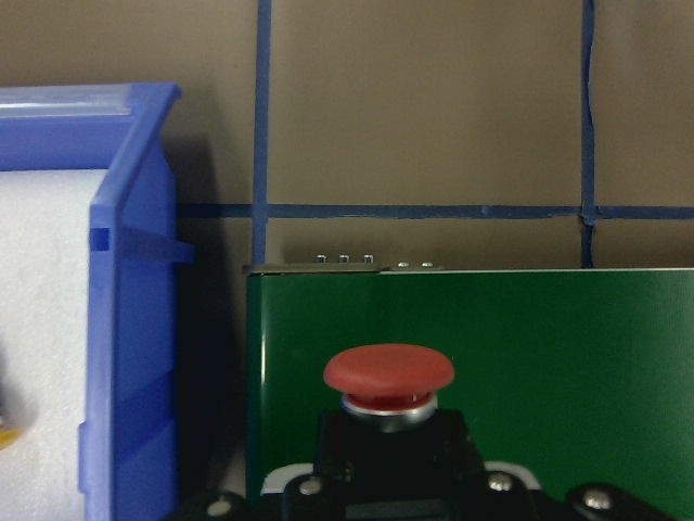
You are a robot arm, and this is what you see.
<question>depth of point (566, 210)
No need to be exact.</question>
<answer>38 cm.</answer>
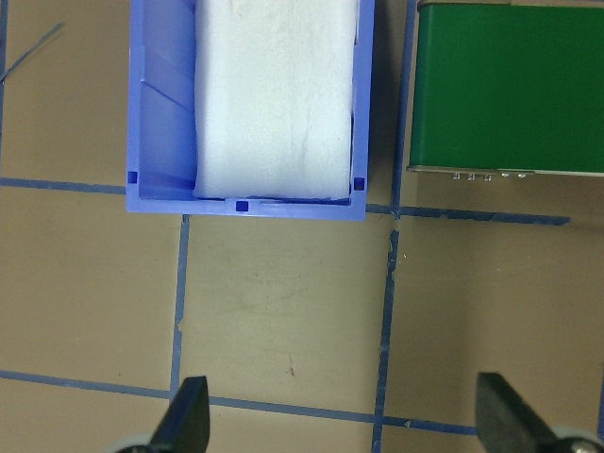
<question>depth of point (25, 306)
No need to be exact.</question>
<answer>53 cm.</answer>
